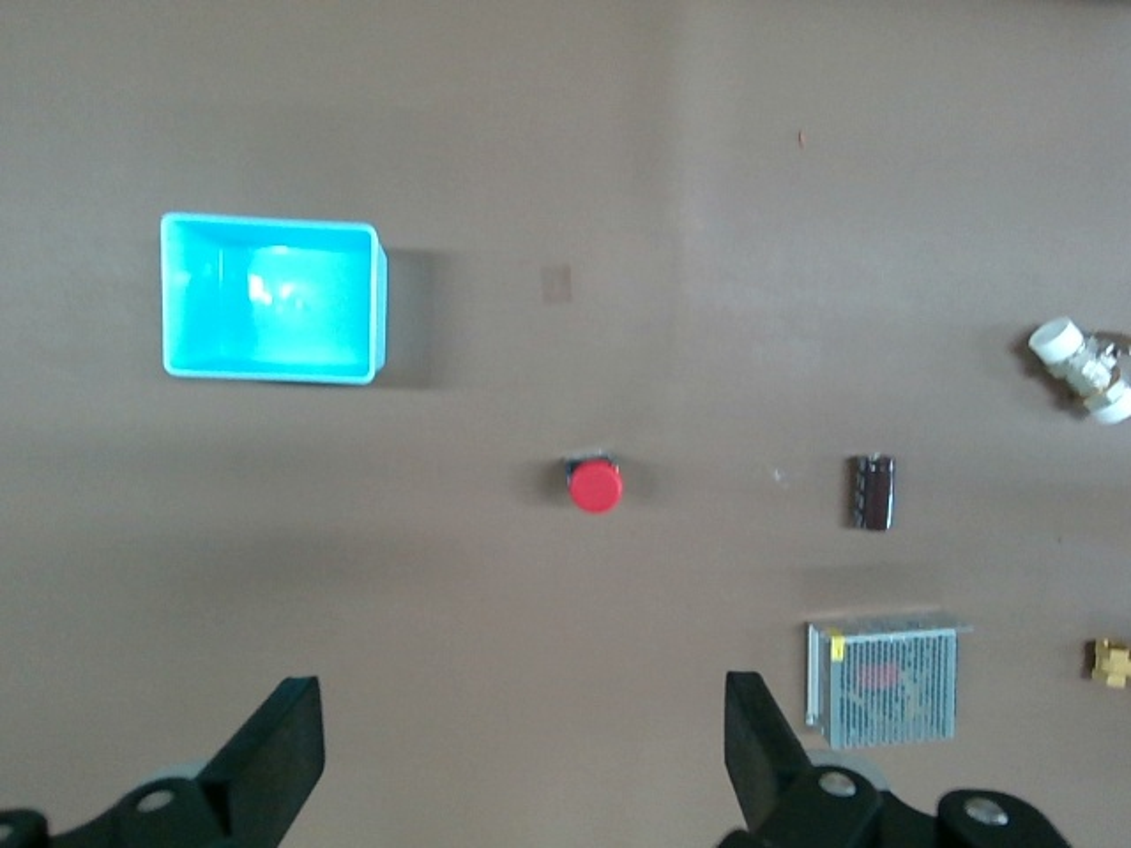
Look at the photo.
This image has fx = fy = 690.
[request] Any idea how wide the red button @ (594, 481) is, in metres? Just the number.
[reply] 0.038
